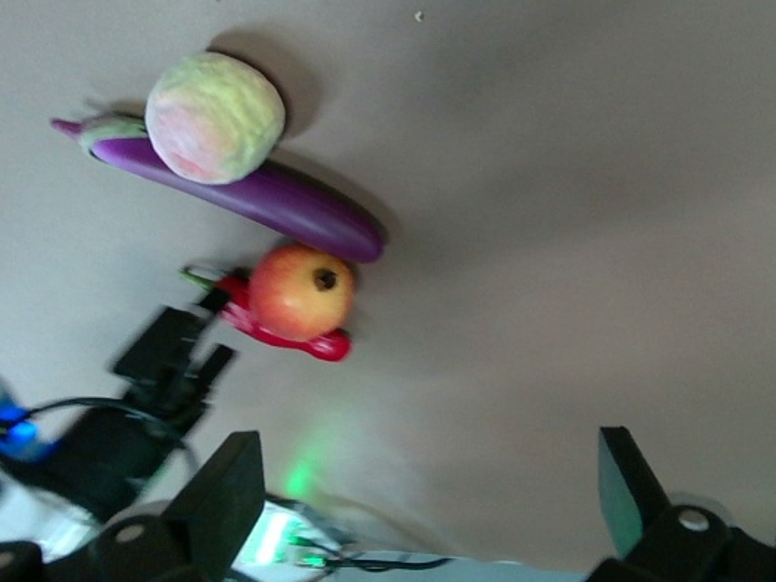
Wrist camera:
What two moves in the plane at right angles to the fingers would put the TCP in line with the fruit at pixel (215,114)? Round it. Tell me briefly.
13cm to the left and 11cm up, then it's aligned.
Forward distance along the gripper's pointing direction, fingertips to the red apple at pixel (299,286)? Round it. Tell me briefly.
26cm more.
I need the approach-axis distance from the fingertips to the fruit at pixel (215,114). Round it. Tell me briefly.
Close to 18cm.
